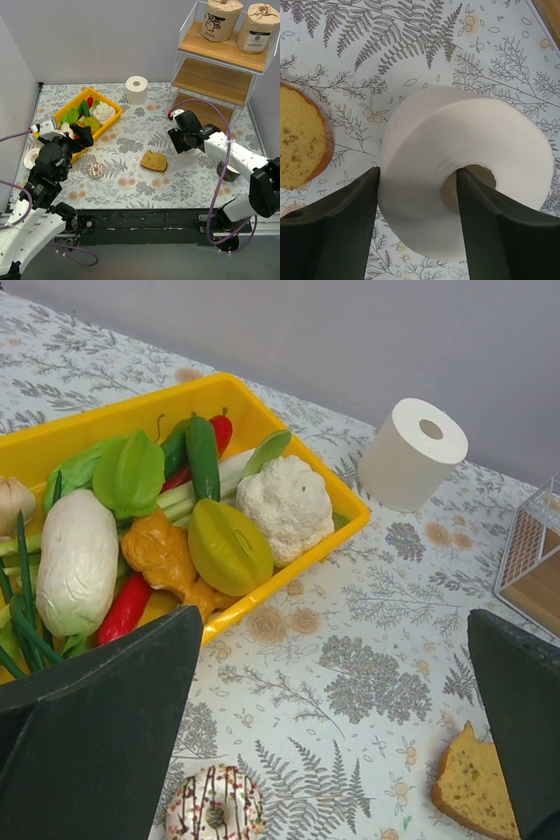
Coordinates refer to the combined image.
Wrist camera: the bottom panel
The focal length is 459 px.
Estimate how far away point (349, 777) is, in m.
0.406
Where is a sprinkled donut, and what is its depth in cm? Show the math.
Location: (213, 805)
Edge pixels: (171, 802), (262, 802)
Size in pixels = 262 - 171 = 91 px
True size: about 6.6 cm
Depth = focal length * true size / size in pixels = 459 * 6.6 / 91 = 33.3 cm
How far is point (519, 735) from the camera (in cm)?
10.9
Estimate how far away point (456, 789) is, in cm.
41.6
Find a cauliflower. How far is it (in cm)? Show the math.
Location: (283, 508)
Edge pixels: (262, 468), (316, 544)
Size in pixels = sqrt((316 - 262)^2 + (544 - 468)^2) = 93 px
True size: about 9.0 cm
Depth = focal length * true size / size in pixels = 459 * 9.0 / 93 = 44.4 cm
